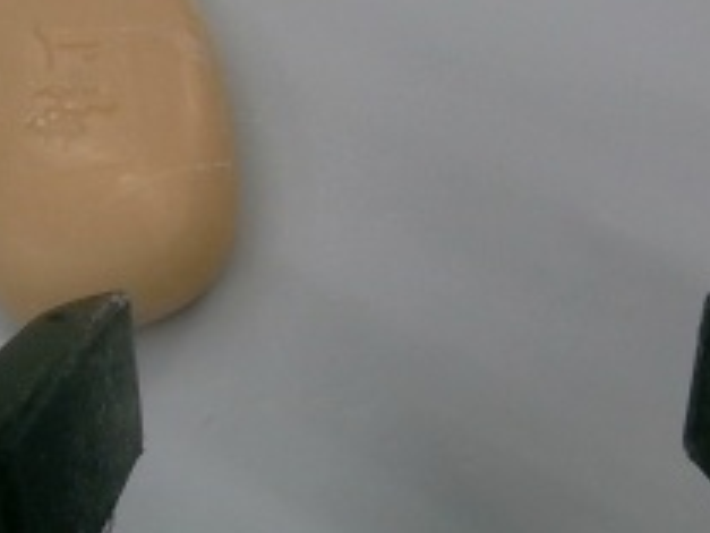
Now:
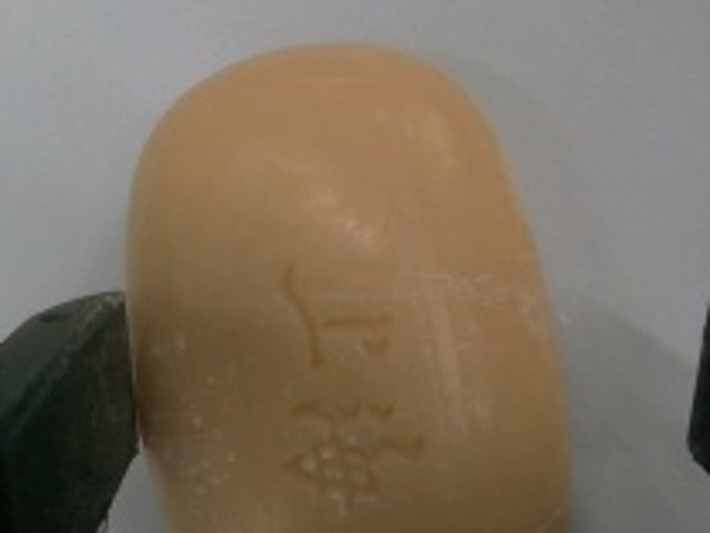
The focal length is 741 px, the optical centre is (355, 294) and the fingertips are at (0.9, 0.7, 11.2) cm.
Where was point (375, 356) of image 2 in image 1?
[89, 62]
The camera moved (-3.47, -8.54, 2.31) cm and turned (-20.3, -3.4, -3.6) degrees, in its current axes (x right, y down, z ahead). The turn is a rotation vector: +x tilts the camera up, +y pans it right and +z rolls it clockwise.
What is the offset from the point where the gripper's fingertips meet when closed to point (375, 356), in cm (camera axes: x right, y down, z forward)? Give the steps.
Same point in image 1: (89, 62)
Lens distortion: small
With the camera's turn undone = (89, 62) rotated by (20.3, 3.4, 3.6) degrees = (116, -289)
Shift in y = -289 − 356 = -645 px
Pixels from centre = -289 − 294 = -583 px
Depth = (focal length × move down − pixels from centre × move ahead) / shift = (741 × (-8.54) − (-583) × 2.31) / (-645) = (-6328.14 − (-1346.73)) / (-645) = -4981.41 / (-645) = 7.7 cm
Right of the camera = (x − centre x) × depth / focal length = (375 − 355) × 7.7 / 741 = 0.2 cm
Down from the camera = (y − centre y) × depth / focal length = (356 − 294) × 7.7 / 741 = 0.6 cm
From the fingertips = (right, down, depth) − fingertips = (0.2, 0.6, 7.7) − (0.9, 0.7, 11.2) = (-0.7, -0.1, -3.5) cm
Between the fingers? maybe
